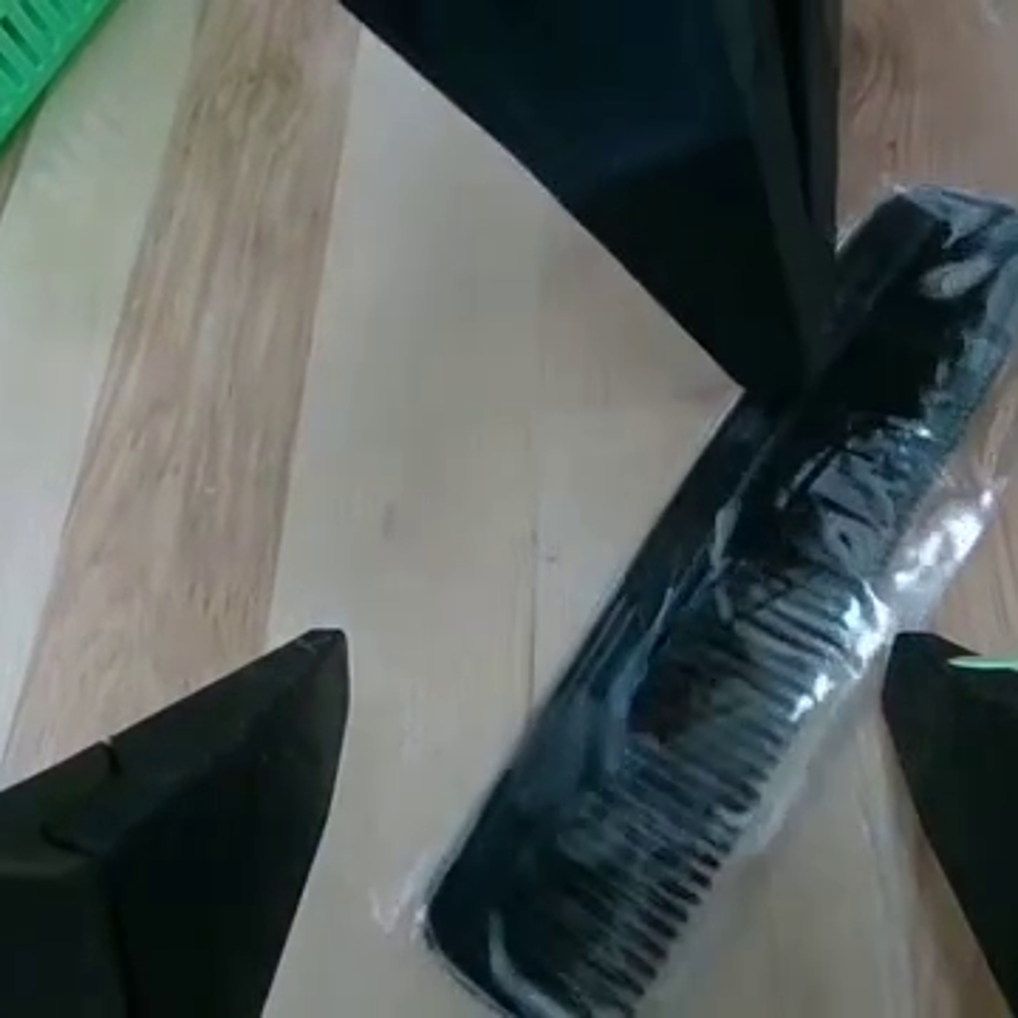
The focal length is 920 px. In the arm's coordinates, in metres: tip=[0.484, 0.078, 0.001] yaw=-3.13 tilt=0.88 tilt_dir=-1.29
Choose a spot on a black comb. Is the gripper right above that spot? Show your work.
Black comb: at (745, 617)
Spot straight below the gripper: (646, 698)
Error right in the picture ≈ 0.014 m
Error up in the picture ≈ 0.010 m
Picture right, in the arm's axes = (cos(yaw), sin(yaw)) = (cos(-3.13), sin(-3.13)) = (-1.000, -0.012)
Picture up, in the arm's axes = (-sin(yaw), cos(yaw)) = (0.012, -1.000)
Move = error right · picture right + error up · picture up = 0.014 · (-1.000, -0.012) + 0.010 · (0.012, -1.000) = (-0.014, -0.010) m
New position = tip + move = (0.484, 0.078) + (-0.014, -0.010) = (0.470, 0.068) m
Length of the move = √((-0.014)² + (-0.010)²) = 0.017 m
Lined up (within 0.02 m)? 0.017 < 0.02, so yes
